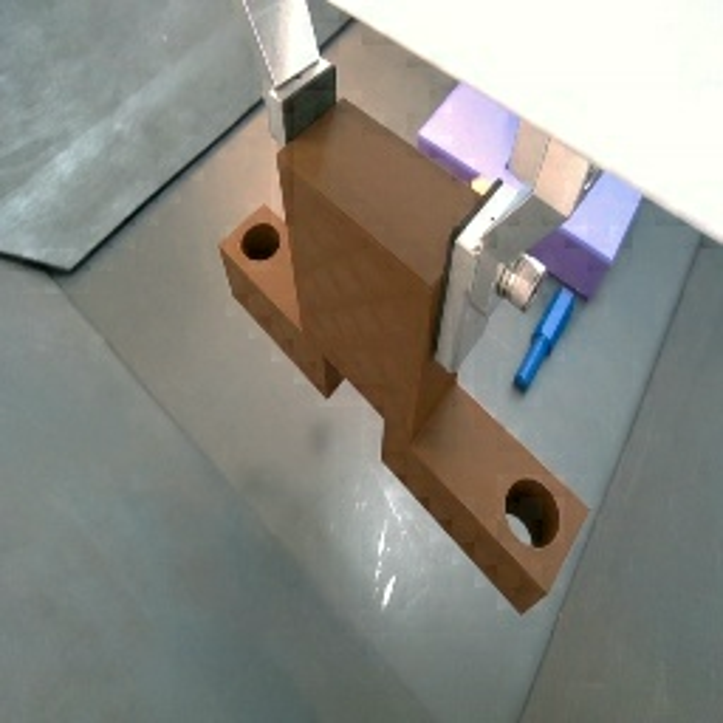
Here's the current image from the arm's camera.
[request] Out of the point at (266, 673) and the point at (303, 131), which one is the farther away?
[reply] the point at (266, 673)
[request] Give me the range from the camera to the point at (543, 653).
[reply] 34.2 cm
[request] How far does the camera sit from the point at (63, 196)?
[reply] 47.9 cm
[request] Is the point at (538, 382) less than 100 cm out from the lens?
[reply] yes
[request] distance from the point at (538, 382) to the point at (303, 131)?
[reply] 36.8 cm
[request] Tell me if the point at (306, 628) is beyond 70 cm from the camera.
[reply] no
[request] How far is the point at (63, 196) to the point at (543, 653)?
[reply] 57.6 cm
